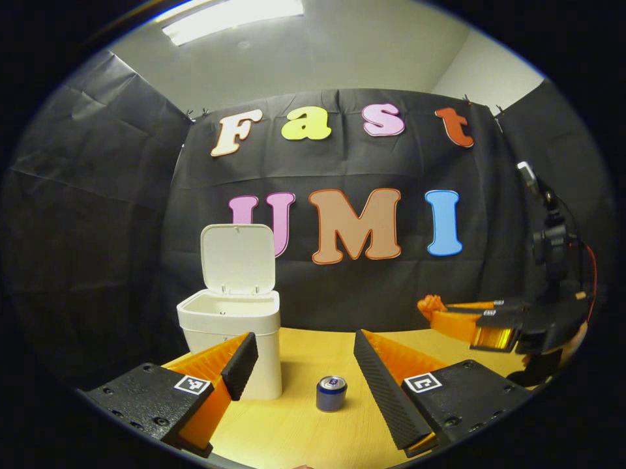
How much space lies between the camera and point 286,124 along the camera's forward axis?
0.834 meters

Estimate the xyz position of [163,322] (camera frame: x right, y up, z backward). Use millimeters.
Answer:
(-785, -530, -780)

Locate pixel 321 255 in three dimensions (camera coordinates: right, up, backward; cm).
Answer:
(3.0, -8.6, -75.1)

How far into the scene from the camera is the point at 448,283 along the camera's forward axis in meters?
0.646

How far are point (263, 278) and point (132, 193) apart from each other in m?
0.762

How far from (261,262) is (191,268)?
591 millimetres

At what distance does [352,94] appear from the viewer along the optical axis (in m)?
0.770

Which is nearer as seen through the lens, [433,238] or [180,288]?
[433,238]

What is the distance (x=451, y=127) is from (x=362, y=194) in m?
0.567

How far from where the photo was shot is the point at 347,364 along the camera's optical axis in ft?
1.628

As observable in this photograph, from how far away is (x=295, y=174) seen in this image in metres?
0.788

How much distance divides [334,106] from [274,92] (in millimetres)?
557

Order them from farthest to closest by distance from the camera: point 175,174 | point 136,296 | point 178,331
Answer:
1. point 175,174
2. point 178,331
3. point 136,296

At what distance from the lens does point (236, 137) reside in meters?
0.880

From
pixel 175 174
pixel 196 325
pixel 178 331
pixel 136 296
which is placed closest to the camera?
pixel 196 325

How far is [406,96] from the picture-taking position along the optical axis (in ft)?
2.264

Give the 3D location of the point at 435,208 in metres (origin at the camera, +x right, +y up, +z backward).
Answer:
(0.455, 0.109, -0.662)

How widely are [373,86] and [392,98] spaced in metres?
0.269

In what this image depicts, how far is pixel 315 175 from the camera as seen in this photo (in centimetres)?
77.4

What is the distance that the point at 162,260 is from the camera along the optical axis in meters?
0.860

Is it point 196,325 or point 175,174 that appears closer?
point 196,325

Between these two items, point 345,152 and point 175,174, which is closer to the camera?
point 345,152

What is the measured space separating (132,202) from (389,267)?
3.660ft
